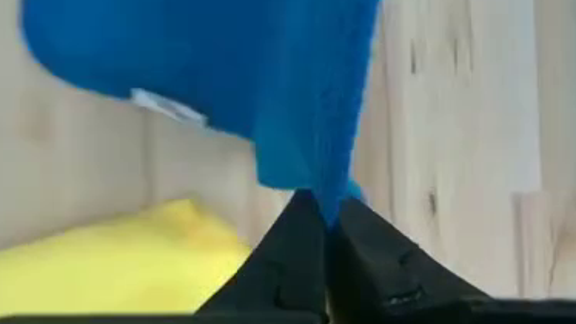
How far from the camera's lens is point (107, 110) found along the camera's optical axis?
0.726 feet

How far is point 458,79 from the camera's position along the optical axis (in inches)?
10.98

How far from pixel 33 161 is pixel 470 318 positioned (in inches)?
8.36

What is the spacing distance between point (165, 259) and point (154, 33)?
10.3 centimetres

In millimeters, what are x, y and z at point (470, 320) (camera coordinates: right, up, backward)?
(15, -13, -43)

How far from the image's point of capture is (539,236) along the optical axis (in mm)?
305

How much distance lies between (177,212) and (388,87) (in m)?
0.126

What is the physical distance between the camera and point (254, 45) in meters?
0.238

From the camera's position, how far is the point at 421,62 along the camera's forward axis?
27.0cm

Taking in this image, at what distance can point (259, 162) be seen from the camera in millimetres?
242

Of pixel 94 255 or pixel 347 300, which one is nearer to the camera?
pixel 347 300

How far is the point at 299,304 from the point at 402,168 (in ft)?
0.719

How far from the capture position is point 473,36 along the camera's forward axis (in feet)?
0.918

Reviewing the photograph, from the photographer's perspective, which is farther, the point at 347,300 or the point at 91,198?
the point at 91,198

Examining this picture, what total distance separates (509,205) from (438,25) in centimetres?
11.1

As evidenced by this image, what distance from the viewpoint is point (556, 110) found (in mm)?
302

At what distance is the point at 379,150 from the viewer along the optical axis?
267mm

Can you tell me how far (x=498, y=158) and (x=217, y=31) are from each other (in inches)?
6.84

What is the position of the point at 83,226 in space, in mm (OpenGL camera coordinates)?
(-92, -29, -223)

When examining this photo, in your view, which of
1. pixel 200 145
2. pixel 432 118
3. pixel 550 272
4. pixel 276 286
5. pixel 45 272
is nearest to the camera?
pixel 276 286

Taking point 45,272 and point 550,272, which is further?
point 550,272

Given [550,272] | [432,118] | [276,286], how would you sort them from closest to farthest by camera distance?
[276,286]
[432,118]
[550,272]

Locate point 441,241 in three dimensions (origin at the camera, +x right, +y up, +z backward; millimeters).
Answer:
(84, -43, -284)
